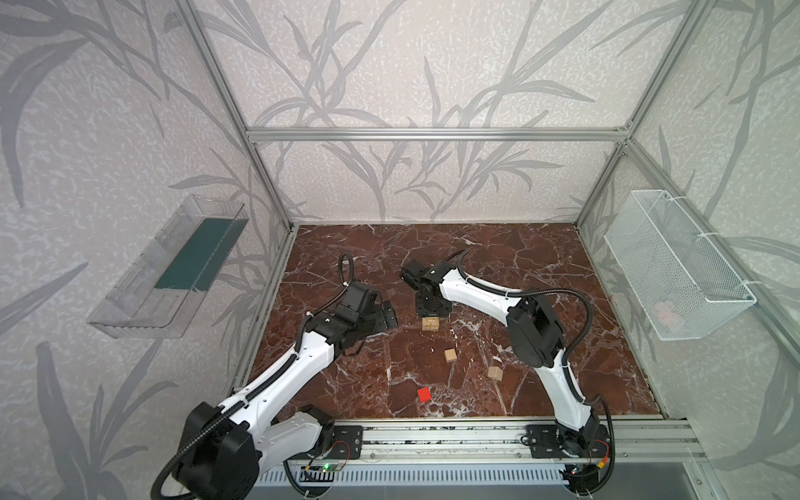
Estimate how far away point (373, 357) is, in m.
0.90
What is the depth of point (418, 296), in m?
0.87
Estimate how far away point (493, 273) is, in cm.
109.1
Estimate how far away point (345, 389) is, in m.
0.84
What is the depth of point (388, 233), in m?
1.22
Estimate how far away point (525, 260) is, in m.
1.13
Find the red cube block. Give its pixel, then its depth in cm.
(424, 395), 81.9 cm
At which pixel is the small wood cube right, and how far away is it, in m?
(495, 372), 0.850 m
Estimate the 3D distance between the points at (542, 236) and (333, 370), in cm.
89.5
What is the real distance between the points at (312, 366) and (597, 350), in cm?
81.4
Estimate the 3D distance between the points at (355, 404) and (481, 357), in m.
0.38
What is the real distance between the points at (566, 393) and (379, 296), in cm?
42.5
